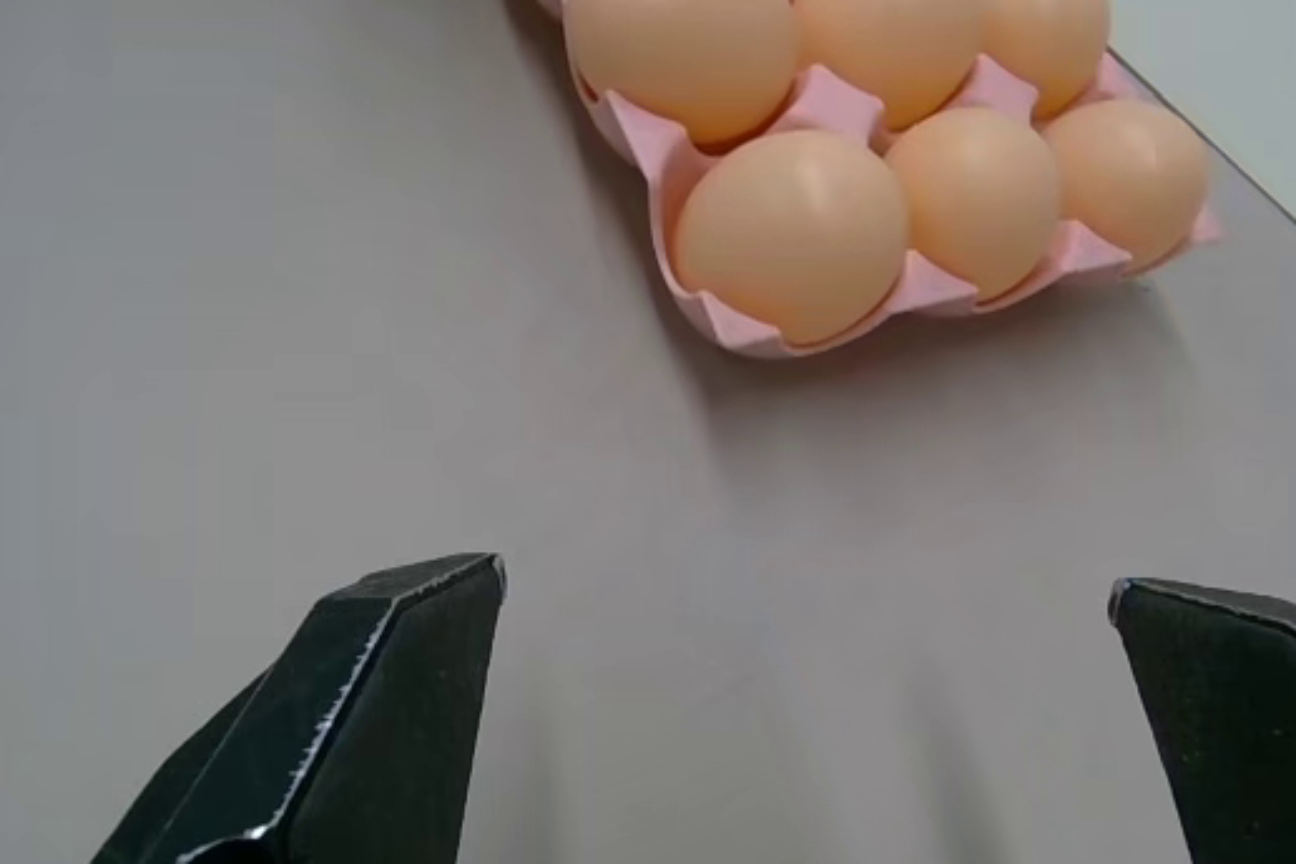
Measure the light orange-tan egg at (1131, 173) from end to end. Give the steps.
True size ≈ 3.8 cm
Opposite edges: (1063, 116), (1192, 224)
Apparent size = √((1192 - 1063)² + (224 - 116)²) = 168 px
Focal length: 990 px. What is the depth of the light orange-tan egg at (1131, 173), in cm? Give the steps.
Distance = focal length · true size / apparent size = 990 · 3.8 / 168 = 22.4 cm
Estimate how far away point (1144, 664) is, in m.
0.098
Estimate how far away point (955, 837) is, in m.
0.171
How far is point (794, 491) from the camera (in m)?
0.197
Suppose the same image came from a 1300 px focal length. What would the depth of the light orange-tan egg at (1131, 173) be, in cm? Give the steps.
Distance = focal length · true size / apparent size = 1300 · 3.8 / 168 = 29.4 cm
